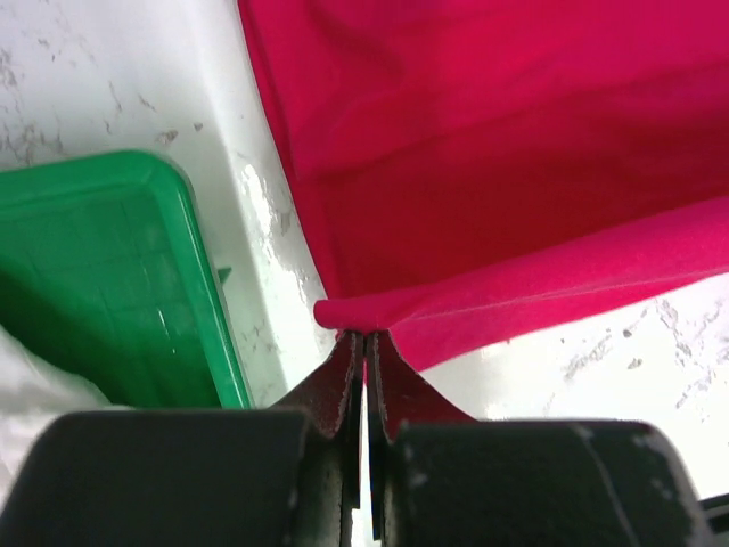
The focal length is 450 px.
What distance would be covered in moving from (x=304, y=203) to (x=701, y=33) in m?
0.22

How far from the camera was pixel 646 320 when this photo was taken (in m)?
0.28

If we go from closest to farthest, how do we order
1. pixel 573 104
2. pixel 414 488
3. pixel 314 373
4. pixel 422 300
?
pixel 414 488 → pixel 314 373 → pixel 422 300 → pixel 573 104

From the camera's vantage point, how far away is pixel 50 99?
0.652ft

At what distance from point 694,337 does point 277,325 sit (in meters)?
0.27

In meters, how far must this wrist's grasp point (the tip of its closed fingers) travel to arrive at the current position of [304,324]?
0.11

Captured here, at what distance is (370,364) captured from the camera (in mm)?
105

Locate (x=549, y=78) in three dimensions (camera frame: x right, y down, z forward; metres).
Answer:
(0.088, -0.097, 0.218)

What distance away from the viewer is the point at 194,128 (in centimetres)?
21.1

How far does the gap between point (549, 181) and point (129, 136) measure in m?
0.20

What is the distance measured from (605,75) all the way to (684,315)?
0.17 meters

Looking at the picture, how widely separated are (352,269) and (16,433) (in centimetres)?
16.2

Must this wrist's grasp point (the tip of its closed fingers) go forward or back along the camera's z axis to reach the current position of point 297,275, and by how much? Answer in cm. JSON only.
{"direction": "forward", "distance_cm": 9.2}

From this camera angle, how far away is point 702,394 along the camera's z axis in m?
0.31

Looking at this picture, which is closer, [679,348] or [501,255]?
[501,255]

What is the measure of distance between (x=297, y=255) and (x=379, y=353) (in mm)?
137

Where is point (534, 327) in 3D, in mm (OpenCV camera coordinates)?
(99, 32, 269)

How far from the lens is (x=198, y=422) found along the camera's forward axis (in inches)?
1.31

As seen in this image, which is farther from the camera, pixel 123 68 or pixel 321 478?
pixel 123 68

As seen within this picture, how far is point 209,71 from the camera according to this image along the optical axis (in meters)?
0.20

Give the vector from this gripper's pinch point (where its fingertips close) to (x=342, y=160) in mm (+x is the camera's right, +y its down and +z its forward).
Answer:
(-12, -74, 66)

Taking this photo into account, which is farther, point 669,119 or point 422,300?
point 669,119

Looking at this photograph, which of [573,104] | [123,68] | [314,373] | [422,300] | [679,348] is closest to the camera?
[314,373]

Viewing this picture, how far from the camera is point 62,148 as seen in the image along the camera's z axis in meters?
0.21

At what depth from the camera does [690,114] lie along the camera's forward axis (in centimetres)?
22.6

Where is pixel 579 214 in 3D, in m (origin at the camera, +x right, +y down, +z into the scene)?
(0.105, -0.030, 0.223)

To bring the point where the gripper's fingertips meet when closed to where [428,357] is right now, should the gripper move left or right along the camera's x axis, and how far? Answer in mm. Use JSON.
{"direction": "right", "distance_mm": 34}
